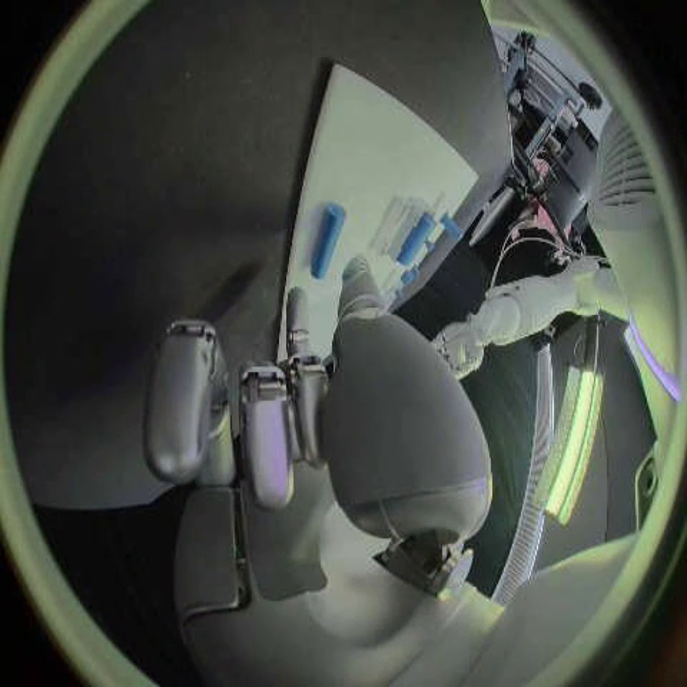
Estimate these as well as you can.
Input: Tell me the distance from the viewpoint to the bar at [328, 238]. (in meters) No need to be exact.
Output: Roughly 0.12m.
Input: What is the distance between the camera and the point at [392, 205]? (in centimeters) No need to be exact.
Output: Depth: 17cm.
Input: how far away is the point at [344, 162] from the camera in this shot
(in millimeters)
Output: It's about 101mm away.
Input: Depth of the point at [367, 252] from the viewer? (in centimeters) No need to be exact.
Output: 21cm, roughly.
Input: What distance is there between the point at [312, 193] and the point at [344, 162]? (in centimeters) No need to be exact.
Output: 3cm or so.
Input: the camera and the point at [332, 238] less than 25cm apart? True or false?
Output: True.
